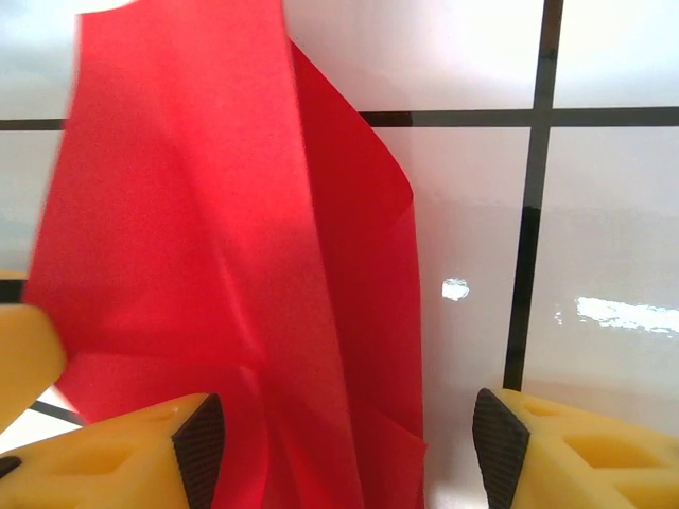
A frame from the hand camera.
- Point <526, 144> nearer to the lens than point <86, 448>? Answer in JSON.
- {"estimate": false}
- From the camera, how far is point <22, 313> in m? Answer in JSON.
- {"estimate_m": 0.084}
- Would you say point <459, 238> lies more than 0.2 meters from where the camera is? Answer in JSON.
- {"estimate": false}
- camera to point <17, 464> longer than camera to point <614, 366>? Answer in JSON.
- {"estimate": false}
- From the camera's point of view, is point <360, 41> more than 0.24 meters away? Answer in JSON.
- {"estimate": false}
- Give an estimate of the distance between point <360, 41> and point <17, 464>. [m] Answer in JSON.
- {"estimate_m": 0.112}
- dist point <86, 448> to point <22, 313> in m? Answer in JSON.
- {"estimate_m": 0.033}
